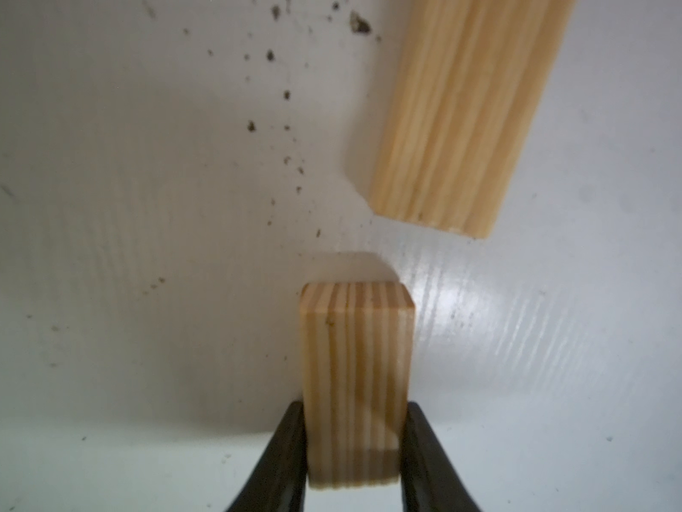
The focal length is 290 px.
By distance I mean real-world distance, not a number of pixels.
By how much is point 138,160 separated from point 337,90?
0.049 metres

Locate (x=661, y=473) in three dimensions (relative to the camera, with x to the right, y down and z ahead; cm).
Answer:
(14.6, 9.3, 12.3)

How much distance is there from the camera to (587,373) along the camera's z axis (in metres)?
0.099

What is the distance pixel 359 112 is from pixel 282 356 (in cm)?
6.8

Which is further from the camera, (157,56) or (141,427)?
(141,427)

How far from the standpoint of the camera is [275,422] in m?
0.097

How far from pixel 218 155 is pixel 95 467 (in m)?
0.104

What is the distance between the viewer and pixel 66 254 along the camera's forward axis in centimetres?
7.5

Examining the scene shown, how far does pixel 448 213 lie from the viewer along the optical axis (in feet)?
0.210

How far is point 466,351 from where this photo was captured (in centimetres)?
9.3

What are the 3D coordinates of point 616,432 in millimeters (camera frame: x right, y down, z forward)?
(113, 68, 111)

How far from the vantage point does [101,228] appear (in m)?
0.073

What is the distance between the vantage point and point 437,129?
5.8 centimetres

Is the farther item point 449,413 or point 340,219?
point 449,413

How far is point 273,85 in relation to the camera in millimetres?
65

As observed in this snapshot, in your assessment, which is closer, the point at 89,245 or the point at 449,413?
the point at 89,245

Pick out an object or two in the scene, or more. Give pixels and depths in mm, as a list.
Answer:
- grainy rectangular wooden block (357,346): 73 mm

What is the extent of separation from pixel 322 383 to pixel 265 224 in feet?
0.138
